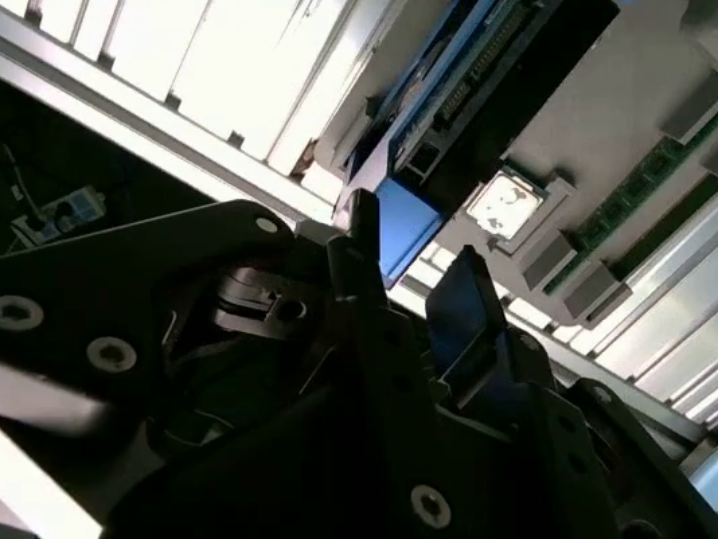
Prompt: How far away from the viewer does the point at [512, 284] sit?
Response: Approx. 339 mm.

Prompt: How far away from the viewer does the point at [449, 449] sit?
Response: Approx. 85 mm.

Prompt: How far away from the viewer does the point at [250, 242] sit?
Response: Approx. 104 mm.

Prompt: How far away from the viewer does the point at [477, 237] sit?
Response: Approx. 322 mm.

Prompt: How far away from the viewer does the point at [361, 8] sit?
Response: Approx. 276 mm.

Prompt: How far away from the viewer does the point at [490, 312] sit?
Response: Approx. 127 mm.

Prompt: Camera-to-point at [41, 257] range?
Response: Approx. 77 mm.

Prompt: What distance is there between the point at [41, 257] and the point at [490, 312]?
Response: Approx. 93 mm.

